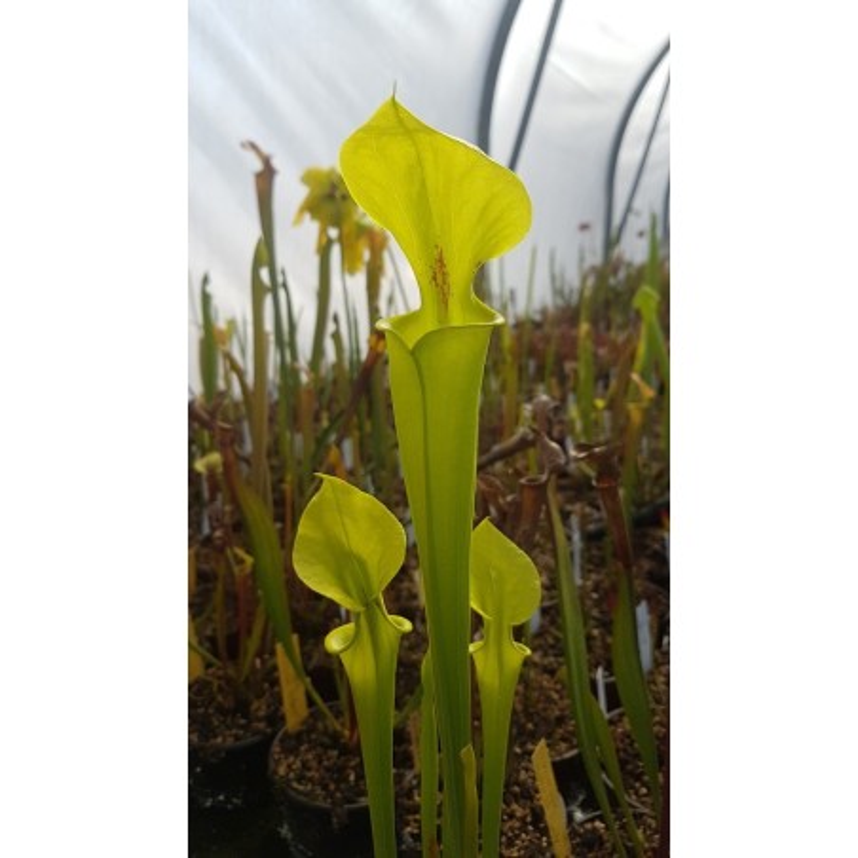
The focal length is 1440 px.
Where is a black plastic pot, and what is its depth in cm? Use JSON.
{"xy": [228, 773], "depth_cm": 137.5}
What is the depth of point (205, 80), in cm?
135.3
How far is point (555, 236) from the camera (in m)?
1.392
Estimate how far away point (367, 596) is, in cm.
109.9
